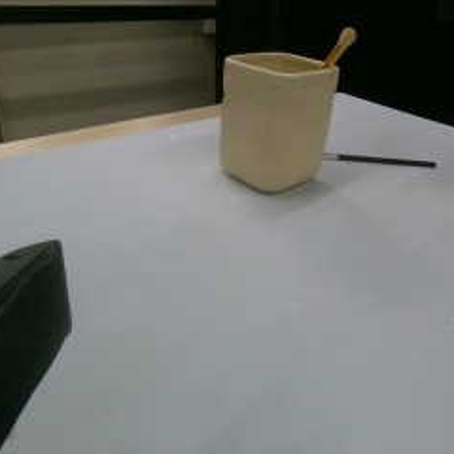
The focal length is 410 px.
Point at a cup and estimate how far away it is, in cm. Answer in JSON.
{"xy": [280, 89], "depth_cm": 32.5}
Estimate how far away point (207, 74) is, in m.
1.85
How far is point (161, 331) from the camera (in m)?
0.23
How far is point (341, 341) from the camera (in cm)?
23.5
